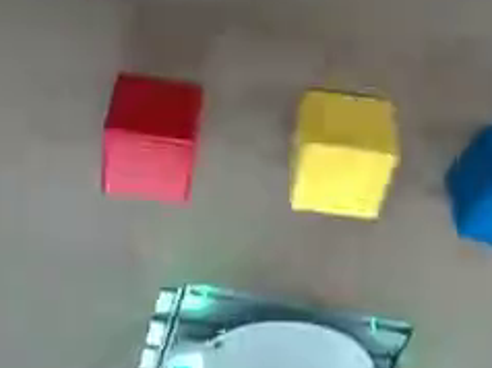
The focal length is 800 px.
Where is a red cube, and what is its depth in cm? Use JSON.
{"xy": [154, 139], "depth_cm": 41.3}
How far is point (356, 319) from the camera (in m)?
0.59
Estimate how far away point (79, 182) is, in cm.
50.4
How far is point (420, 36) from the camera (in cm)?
41.6
